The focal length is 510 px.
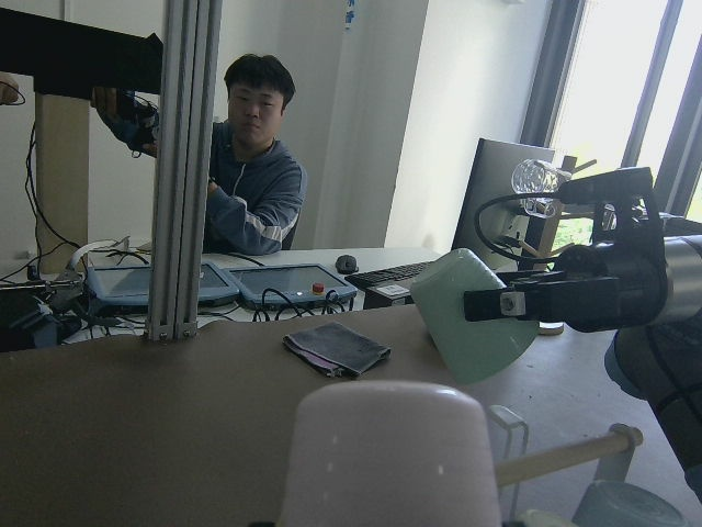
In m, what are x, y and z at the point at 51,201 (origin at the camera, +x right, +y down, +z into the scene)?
(-0.657, -0.142, 1.113)

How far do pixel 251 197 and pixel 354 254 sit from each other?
1.291 ft

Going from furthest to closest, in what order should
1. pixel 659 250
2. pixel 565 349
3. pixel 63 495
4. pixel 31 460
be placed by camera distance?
pixel 565 349 > pixel 31 460 > pixel 63 495 > pixel 659 250

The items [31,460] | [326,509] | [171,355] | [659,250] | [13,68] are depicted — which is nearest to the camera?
[326,509]

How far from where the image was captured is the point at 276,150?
169.4 cm

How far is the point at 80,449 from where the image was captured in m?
0.494

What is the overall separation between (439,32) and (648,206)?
2186mm

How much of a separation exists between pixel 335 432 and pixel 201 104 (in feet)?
1.954

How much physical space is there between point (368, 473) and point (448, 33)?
254.2 cm

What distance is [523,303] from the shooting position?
0.350 meters

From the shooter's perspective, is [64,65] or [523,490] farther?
[64,65]

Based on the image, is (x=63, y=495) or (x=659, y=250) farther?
(x=63, y=495)

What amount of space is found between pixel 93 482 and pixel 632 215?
1.686ft

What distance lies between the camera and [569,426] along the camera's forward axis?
68.3 centimetres

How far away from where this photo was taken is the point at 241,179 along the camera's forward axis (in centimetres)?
167.0

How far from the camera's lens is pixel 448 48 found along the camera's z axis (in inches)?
94.29

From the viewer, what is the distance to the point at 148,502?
0.445 metres

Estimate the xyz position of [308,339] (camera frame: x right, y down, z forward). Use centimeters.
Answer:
(-6.6, 11.3, 78.6)

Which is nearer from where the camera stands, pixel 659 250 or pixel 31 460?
pixel 659 250

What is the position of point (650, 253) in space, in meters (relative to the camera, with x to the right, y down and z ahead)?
(0.227, -0.010, 0.386)

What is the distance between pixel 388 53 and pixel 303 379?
81.09 inches

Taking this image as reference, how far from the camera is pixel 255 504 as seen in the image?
462mm

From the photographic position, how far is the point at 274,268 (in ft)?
4.509
